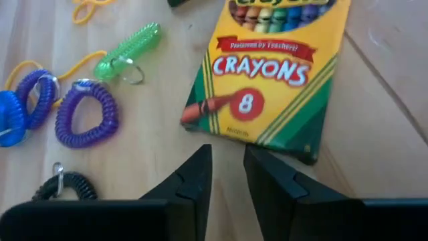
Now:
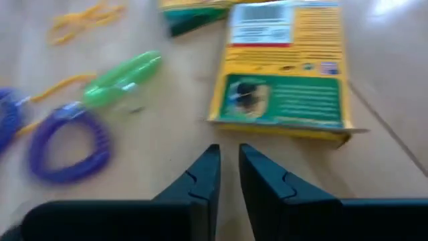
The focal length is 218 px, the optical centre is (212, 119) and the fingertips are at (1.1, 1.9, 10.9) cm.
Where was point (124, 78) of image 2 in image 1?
[129, 52]
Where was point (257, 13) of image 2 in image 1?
out of view
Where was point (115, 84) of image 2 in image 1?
[121, 58]
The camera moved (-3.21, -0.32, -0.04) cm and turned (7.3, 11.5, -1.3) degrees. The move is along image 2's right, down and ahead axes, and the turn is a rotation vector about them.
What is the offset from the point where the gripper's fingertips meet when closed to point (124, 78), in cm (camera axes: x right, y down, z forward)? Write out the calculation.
Match in image 1: (129, 52)
Lens distortion: small
Corrected for the turn = (129, 52) rotated by (-7.3, -11.5, 1.3) degrees = (79, 74)
Parallax in x = 79 - 124 = -45 px
Pixels from centre = 79 - 212 = -133 px
Depth = (focal length * move right - pixels from centre * move ahead) / parallax = (218 * (-3.21) - (-133) * (-0.04)) / (-45) = (-699.78 - 5.32) / (-45) = -705.1 / (-45) = 15.7 cm
Right of the camera = (x - centre x) * depth / focal length = (124 - 212) * 15.7 / 218 = -6.3 cm
Down from the camera = (y - centre y) * depth / focal length = (78 - 119) * 15.7 / 218 = -3.0 cm
From the fingertips = (right, down, depth) - fingertips = (-6.3, -3.0, 15.7) - (1.1, 1.9, 10.9) = (-7.4, -4.9, 4.8) cm
Between the fingers? no
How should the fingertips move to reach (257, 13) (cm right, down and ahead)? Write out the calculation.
Match in image 1: out of view, so can't triangulate
Estimated depth ≈ 14.8 cm
Right of the camera = (x - centre x) * depth / focal length = (257 - 212) * 14.8 / 218 = 3.1 cm
Down from the camera = (y - centre y) * depth / focal length = (13 - 119) * 14.8 / 218 = -7.2 cm
From the fingertips = (right, down, depth) - fingertips = (3.1, -7.2, 14.8) - (1.1, 1.9, 10.9) = (2.0, -9.1, 3.9) cm
Between the fingers? no
